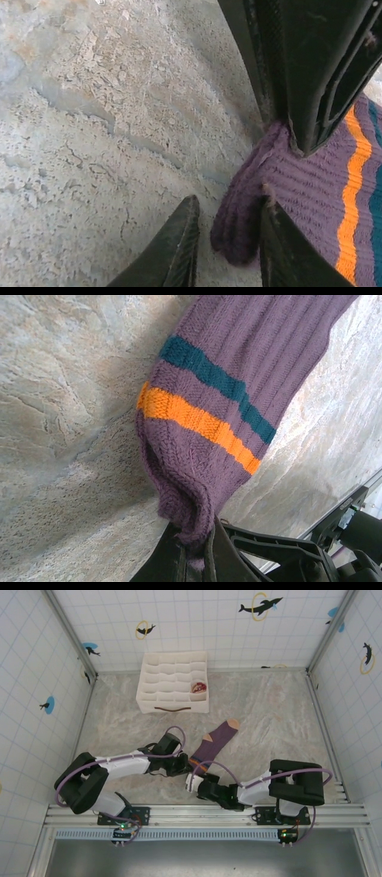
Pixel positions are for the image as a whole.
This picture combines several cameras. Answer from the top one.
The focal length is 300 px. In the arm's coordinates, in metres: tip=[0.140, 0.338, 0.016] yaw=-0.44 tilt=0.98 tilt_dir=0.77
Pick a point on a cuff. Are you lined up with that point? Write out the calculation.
Cuff: at (239, 226)
Where the gripper would land if lowered vertically: (228, 213)
Offset right in the image ≈ 0.003 m
Offset up in the image ≈ -0.003 m
Image right, in the arm's axes = (cos(yaw), sin(yaw)) = (cos(-0.44), sin(-0.44)) = (0.905, -0.426)
Image up, in the arm's axes = (-sin(yaw), cos(yaw)) = (0.426, 0.905)
Move = offset right × image right + offset up × image up = 0.003 × (0.905, -0.426) + (-0.003) × (0.426, 0.905) = (0.001, -0.004) m
New position = tip + move = (0.140, 0.338) + (0.001, -0.004) = (0.141, 0.334) m
Distance to move = √(0.001² + (-0.004)²) = 0.004 m
Lined up (within 0.02 m)? 0.004 < 0.02, so yes
